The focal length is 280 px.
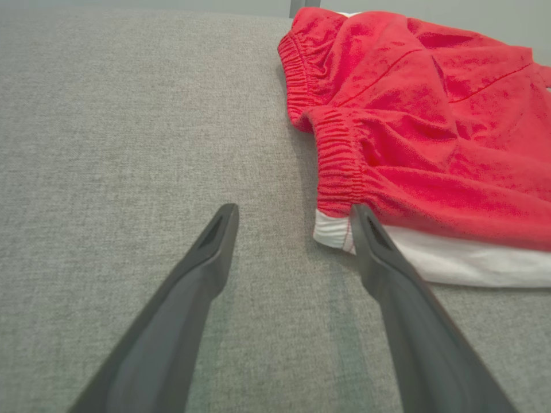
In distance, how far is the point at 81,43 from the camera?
0.213m

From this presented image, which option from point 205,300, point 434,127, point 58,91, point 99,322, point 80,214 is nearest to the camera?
point 205,300

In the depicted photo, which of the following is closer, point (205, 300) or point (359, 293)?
point (205, 300)

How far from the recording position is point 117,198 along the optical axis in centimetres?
13.1

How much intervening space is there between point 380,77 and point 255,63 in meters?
0.101

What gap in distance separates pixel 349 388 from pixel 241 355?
0.041 m

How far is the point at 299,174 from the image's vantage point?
0.493 feet

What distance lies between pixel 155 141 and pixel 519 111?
0.240 meters

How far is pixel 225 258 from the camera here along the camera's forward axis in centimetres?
8.9

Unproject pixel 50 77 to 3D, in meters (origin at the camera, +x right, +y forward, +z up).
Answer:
(-0.147, 0.179, 0.085)

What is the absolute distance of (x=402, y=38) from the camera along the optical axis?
0.170 metres

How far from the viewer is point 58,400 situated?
89 millimetres

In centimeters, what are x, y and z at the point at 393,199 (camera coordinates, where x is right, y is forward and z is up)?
(5.1, 12.0, 0.3)

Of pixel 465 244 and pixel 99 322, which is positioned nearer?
pixel 99 322

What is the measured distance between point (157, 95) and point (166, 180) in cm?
7.3

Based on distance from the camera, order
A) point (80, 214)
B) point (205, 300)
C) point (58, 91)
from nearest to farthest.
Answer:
point (205, 300) → point (80, 214) → point (58, 91)

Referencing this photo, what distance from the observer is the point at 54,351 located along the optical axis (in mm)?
96

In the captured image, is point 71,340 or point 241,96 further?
point 241,96

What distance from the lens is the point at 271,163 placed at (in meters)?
0.153

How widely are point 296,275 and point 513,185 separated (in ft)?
0.453

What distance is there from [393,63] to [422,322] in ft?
0.508

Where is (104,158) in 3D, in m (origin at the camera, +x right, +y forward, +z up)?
(-0.087, 0.143, 0.024)

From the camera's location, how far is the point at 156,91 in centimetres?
18.0
